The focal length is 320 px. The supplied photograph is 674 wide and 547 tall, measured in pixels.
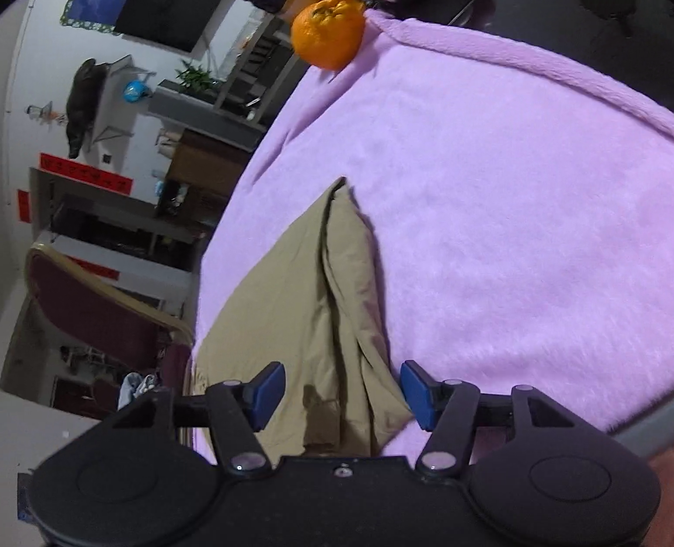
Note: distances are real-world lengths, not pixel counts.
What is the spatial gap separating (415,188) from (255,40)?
7.446ft

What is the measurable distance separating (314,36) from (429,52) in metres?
0.158

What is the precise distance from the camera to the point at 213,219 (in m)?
2.593

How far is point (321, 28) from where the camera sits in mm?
275

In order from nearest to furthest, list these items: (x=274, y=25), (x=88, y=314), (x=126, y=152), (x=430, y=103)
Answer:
(x=430, y=103)
(x=88, y=314)
(x=274, y=25)
(x=126, y=152)

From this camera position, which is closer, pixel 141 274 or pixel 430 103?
pixel 430 103

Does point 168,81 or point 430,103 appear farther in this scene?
point 168,81

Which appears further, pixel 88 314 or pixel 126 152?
pixel 126 152

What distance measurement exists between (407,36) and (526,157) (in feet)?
0.625

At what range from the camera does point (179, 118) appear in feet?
6.669

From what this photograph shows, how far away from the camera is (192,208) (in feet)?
8.129

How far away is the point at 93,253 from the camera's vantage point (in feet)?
10.343

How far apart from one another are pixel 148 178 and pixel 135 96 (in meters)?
0.839

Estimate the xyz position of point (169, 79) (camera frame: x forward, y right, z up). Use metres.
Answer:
(1.939, -1.302, 1.516)

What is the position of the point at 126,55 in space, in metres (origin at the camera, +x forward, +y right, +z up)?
(1.680, -1.629, 1.714)

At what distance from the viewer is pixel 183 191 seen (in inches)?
92.55

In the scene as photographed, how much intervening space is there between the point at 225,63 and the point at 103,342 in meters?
2.108

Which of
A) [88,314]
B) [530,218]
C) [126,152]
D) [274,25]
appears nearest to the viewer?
[530,218]

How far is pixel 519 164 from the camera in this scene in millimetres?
121

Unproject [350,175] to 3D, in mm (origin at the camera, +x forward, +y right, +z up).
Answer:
(245, 11, 76)

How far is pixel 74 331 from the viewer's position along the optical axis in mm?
728

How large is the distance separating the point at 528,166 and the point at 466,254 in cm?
5.0

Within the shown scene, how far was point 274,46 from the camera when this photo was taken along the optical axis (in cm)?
186.5
